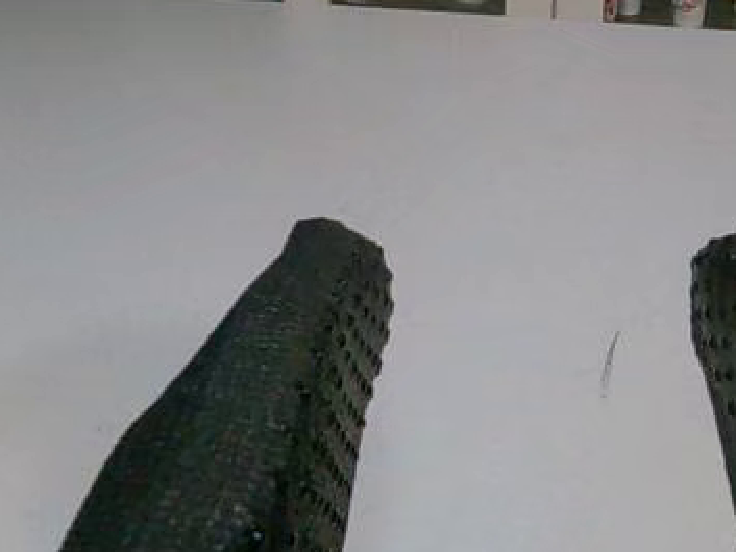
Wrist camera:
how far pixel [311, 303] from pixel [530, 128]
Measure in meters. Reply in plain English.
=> Roughly 0.335 m in a straight line.
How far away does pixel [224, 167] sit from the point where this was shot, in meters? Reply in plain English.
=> About 0.377 m.
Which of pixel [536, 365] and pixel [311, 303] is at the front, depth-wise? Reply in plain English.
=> I'd say pixel [311, 303].
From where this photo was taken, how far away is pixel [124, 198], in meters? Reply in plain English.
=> Roughly 0.356 m from the viewpoint.
